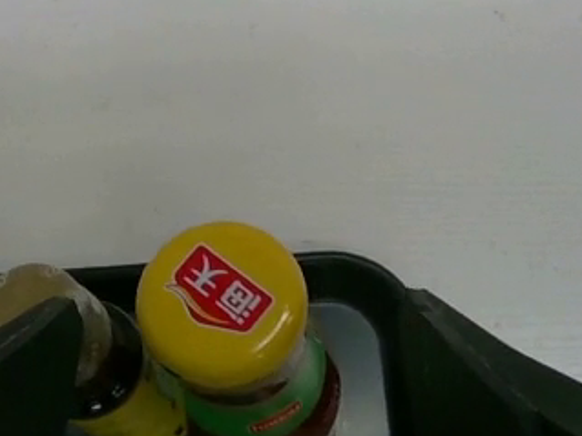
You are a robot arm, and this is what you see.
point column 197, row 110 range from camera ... 37.6 centimeters
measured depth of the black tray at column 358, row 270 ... 31.6 centimeters
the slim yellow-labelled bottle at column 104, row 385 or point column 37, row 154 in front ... The slim yellow-labelled bottle at column 104, row 385
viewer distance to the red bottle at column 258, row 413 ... 16.7 centimeters
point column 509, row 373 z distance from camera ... 9.8 centimeters
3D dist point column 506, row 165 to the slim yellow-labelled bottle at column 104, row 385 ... 23.4 centimeters
